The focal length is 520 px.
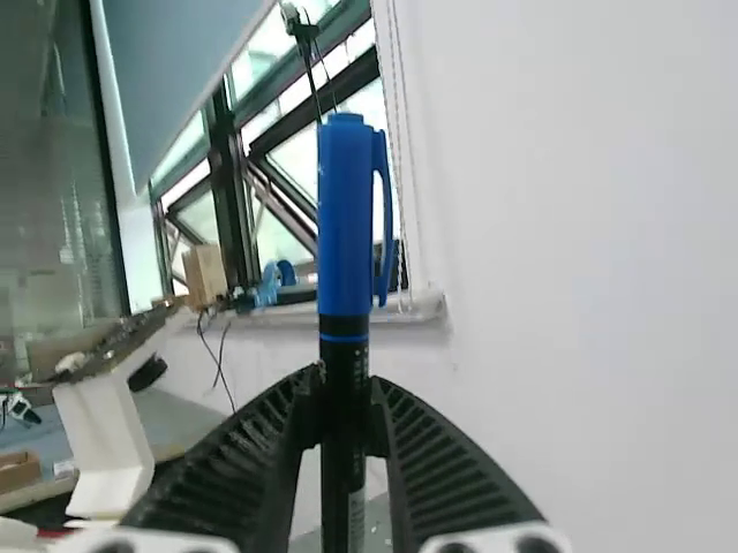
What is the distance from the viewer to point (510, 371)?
0.576m

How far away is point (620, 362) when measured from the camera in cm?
47.4

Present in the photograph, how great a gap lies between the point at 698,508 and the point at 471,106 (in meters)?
0.429

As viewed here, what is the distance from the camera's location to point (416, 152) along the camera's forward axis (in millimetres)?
630

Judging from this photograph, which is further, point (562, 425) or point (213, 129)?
point (213, 129)

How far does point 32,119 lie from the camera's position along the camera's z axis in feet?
6.453

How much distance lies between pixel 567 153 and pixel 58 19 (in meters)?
2.289

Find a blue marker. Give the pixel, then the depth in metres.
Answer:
(347,232), 0.116 metres

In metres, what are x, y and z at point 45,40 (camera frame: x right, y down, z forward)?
(-1.300, -0.922, 2.018)

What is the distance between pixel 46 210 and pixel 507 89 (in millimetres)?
1978

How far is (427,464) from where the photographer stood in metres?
0.093

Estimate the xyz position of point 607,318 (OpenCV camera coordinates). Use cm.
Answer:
(20.8, 3.8, 47.7)

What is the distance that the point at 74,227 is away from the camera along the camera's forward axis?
6.480ft

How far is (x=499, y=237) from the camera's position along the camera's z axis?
0.557 metres

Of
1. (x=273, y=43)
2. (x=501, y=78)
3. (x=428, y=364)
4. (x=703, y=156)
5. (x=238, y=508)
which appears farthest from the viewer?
(x=273, y=43)

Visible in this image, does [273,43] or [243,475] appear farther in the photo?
[273,43]

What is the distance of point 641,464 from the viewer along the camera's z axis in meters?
0.471

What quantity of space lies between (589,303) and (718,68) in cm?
21.4
